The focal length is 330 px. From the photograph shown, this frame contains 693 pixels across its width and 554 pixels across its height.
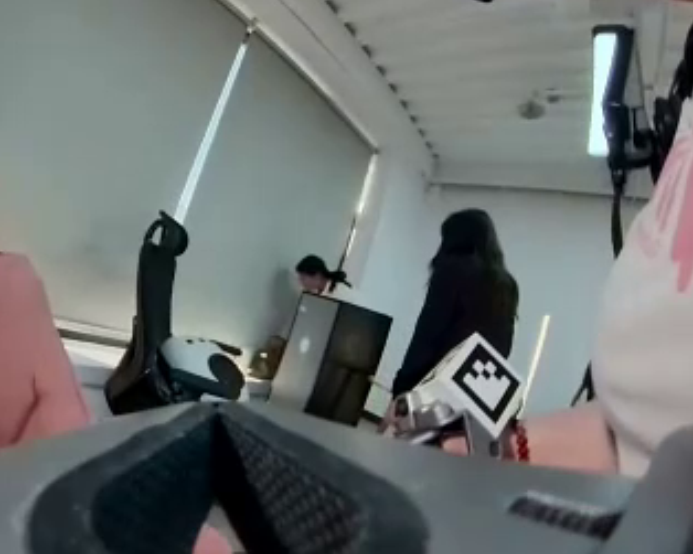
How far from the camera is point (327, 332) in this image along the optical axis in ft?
5.518

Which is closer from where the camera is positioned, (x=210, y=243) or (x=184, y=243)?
(x=184, y=243)

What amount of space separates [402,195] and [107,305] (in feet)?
9.403

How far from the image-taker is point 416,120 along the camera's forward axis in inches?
124.07

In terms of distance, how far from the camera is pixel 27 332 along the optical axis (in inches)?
15.58

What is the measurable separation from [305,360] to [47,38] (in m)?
1.966

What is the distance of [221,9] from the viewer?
150.0cm

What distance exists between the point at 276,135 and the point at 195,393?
5.619 ft

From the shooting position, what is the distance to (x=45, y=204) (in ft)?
3.161

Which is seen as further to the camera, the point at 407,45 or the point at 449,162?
the point at 449,162

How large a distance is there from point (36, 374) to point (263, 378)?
5.868ft

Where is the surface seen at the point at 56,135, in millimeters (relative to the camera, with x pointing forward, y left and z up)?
(938, 1141, 590)

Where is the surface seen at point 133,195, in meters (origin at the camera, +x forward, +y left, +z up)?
(1.315, 0.973, 0.386)

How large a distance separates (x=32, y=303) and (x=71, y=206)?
0.947 metres

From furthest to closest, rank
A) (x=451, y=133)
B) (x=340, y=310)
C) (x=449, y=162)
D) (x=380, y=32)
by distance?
1. (x=449, y=162)
2. (x=451, y=133)
3. (x=380, y=32)
4. (x=340, y=310)

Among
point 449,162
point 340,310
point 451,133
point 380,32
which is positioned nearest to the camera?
point 340,310

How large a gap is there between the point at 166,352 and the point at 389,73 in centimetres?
261.1

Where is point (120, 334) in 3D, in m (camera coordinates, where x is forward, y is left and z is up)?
(1.390, 1.083, -0.317)

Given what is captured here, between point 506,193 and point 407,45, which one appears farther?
point 506,193

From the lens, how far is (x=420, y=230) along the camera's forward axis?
12.646 ft

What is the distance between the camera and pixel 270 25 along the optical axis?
1.732 m

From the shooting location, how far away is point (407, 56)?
229.3cm

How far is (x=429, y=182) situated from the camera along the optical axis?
3.894 m
